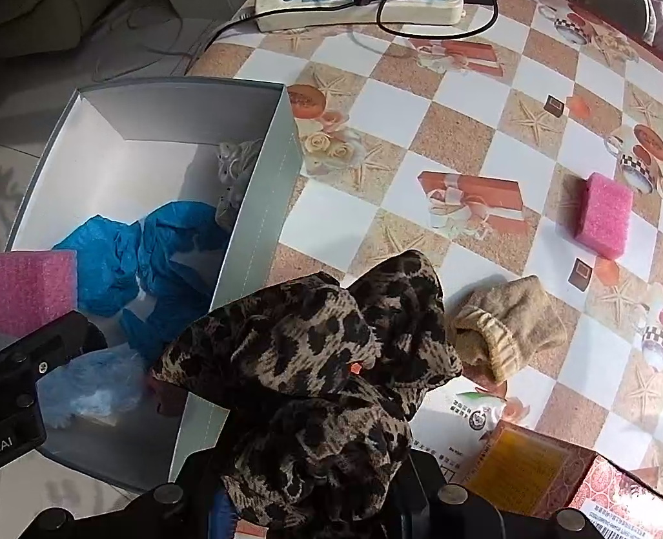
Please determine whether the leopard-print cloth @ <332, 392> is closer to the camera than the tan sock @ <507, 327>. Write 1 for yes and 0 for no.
1
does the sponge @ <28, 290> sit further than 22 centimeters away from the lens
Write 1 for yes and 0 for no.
0
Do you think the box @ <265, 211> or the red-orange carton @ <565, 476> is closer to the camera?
the red-orange carton
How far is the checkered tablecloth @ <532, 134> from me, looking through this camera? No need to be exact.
33 centimeters
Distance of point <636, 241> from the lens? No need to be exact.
30 centimeters
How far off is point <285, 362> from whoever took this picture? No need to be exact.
9 centimeters
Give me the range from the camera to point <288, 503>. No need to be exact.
8 centimeters
